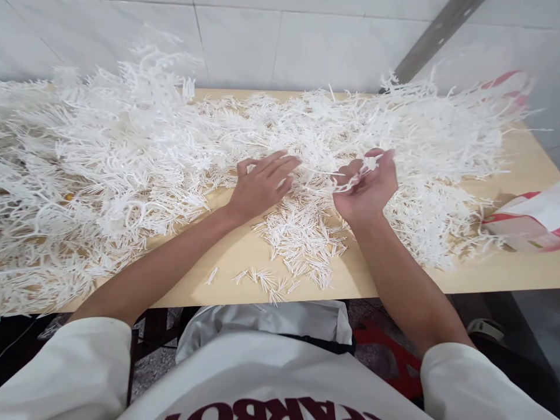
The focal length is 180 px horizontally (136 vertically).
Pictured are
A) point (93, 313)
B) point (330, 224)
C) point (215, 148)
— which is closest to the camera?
point (93, 313)

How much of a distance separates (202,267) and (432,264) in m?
0.395

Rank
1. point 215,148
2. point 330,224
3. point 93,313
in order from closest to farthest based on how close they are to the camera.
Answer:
point 93,313 → point 215,148 → point 330,224

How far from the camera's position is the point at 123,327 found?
193mm

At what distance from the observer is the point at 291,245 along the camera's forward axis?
31.9 centimetres

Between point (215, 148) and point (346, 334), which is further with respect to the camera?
point (346, 334)

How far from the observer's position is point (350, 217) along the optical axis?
0.296 meters

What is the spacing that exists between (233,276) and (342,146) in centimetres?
38.8

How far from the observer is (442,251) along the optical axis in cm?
36.6

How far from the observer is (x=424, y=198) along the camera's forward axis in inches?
14.77

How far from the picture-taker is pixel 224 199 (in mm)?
339

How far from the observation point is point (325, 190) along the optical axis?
36.6 cm

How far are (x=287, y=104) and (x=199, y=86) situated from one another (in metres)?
0.229

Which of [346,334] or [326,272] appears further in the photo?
[346,334]

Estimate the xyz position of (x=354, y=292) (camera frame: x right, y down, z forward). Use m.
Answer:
(0.118, 0.178, 0.316)

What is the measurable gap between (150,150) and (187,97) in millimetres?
104

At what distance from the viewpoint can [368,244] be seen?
29.9 cm

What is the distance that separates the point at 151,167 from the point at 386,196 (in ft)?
1.035

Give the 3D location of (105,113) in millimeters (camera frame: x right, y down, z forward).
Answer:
(-222, -162, 211)

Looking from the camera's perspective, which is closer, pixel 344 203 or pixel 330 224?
pixel 344 203

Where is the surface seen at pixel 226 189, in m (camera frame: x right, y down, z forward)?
(-0.103, -0.051, 0.343)

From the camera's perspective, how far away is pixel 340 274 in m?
0.321

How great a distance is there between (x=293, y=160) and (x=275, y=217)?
131mm
